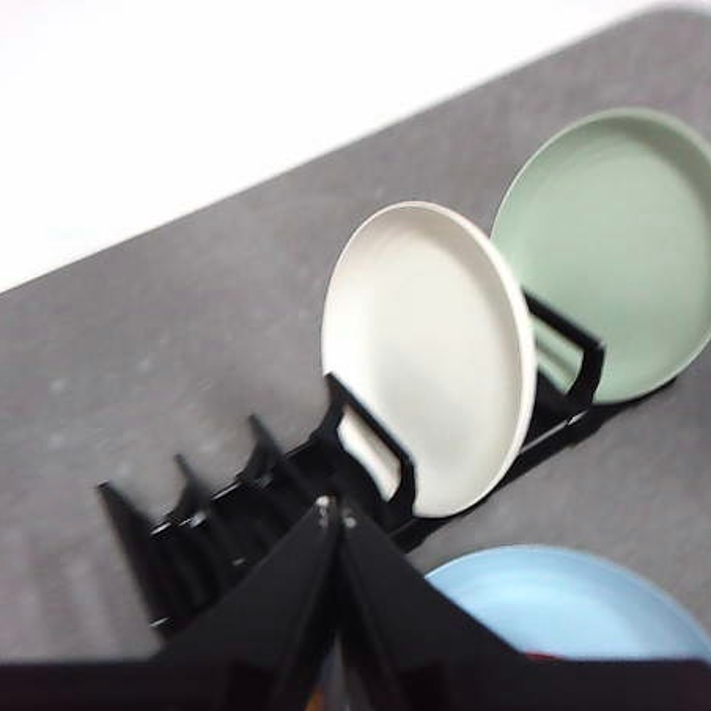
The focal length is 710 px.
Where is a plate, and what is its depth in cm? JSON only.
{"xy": [615, 227], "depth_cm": 52.4}
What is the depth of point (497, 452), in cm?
42.5
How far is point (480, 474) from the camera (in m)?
0.44
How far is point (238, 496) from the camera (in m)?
0.52
